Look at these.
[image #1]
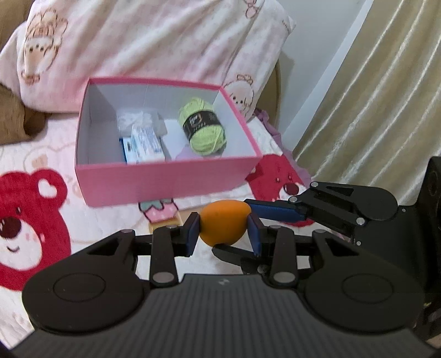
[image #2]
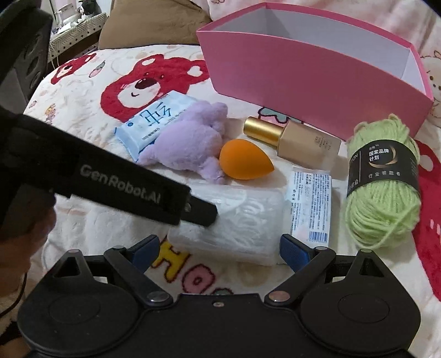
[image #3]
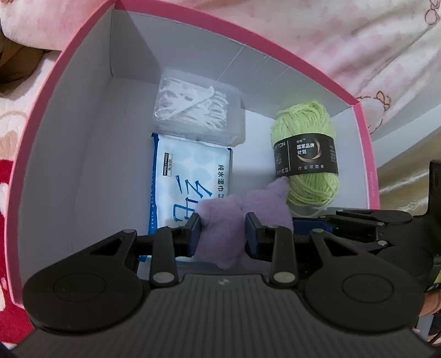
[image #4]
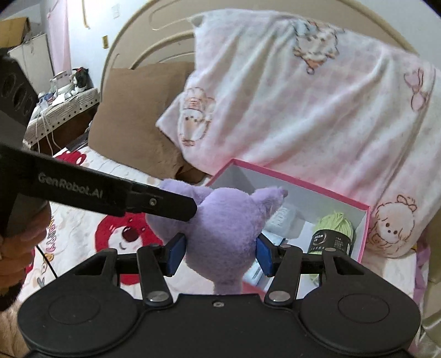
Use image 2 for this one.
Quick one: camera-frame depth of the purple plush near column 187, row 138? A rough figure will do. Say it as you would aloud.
Twenty centimetres

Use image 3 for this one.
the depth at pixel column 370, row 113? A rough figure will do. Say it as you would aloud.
Twenty-five centimetres

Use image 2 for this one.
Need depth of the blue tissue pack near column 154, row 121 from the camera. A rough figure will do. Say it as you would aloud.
Twenty-six centimetres

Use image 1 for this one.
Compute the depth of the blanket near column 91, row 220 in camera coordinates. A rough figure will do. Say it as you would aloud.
Twenty-six centimetres

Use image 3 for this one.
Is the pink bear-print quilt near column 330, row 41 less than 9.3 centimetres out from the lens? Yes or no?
No

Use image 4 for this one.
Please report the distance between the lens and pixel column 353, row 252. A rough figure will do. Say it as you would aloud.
Twenty-seven centimetres

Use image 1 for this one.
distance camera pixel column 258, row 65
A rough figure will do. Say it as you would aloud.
Forty-six centimetres

